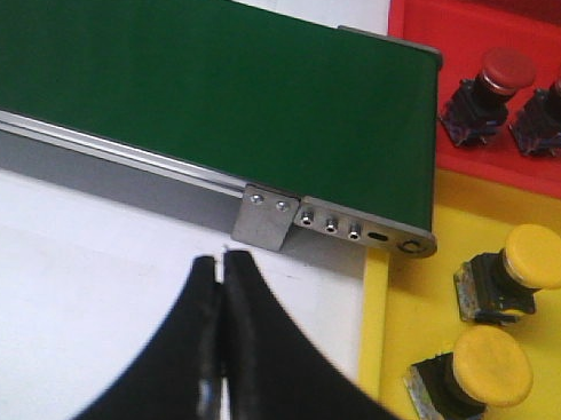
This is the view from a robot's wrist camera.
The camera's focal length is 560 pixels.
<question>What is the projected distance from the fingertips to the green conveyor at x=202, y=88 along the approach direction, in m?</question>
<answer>The green conveyor at x=202, y=88 is 0.257 m ahead.</answer>
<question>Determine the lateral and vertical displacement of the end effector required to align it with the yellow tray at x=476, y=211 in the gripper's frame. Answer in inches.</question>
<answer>Aligning the claw with the yellow tray at x=476, y=211 in gripper coordinates takes 7.3 in right and 4.6 in down.</answer>
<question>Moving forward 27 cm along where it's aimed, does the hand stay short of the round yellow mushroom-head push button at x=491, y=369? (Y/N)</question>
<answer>N</answer>
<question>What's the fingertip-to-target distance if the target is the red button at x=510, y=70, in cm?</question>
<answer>Approximately 34.9 cm.</answer>
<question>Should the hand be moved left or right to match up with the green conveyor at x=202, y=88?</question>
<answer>My answer: left.</answer>
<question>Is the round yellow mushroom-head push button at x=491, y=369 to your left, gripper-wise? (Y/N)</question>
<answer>N</answer>
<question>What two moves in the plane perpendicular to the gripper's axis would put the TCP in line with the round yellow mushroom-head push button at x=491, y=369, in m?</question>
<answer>The gripper should go 0.130 m right and 0.127 m down.</answer>
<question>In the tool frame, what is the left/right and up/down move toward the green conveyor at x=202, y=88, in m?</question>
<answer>The sideways and vertical offset from the gripper's axis to the green conveyor at x=202, y=88 is 0.012 m left and 0.023 m down.</answer>
